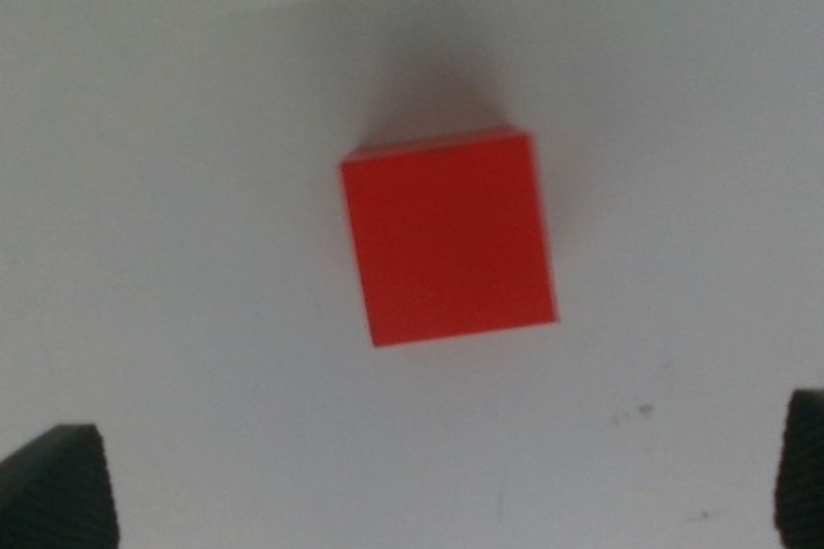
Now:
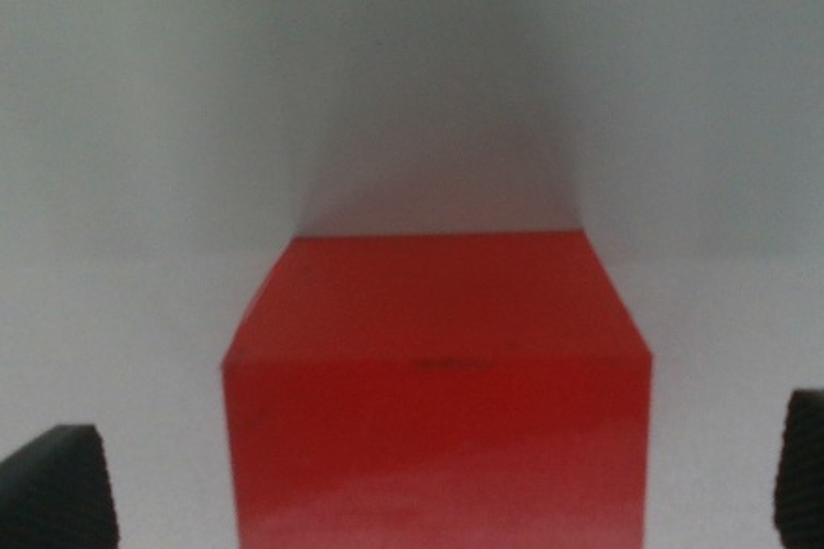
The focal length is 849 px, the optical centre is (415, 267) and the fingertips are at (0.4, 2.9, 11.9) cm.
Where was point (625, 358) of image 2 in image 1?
[517, 138]
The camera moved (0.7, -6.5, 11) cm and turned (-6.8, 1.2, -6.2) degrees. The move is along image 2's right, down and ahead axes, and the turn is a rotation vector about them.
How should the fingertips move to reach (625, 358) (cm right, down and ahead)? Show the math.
Same point in image 1: (517, 138)
Lens distortion: small
Without the rotation = (517, 138) rotated by (6.8, -1.2, 6.2) degrees = (520, 44)
Shift in y = 44 - 358 = -314 px
Pixels from centre = 44 - 267 = -223 px
Depth = (focal length * move down - pixels from centre * move ahead) / shift = (849 * (-6.5) - (-223) * 11) / (-314) = (-5518.5 - (-2453)) / (-314) = -3065.5 / (-314) = 9.8 cm
Right of the camera = (x - centre x) * depth / focal length = (625 - 415) * 9.8 / 849 = 2.4 cm
Down from the camera = (y - centre y) * depth / focal length = (358 - 267) * 9.8 / 849 = 1.1 cm
Offset = (right, down, depth) - fingertips = (2.4, 1.1, 9.8) - (0.4, 2.9, 11.9) = (2.0, -1.8, -2.1) cm
Would closing now pinch that exact spot? no
